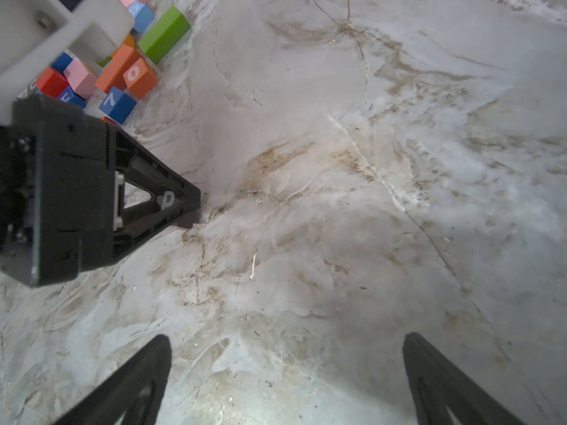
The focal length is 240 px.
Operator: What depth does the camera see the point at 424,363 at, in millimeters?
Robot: Maybe 80 mm.
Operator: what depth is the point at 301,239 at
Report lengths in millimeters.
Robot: 160 mm, roughly.
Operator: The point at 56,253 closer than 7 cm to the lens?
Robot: No
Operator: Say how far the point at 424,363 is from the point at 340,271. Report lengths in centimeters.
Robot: Best guess: 6.9 cm.
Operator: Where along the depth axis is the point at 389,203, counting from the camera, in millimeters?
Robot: Somewhere near 147 mm.
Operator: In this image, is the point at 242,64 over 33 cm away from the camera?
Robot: No
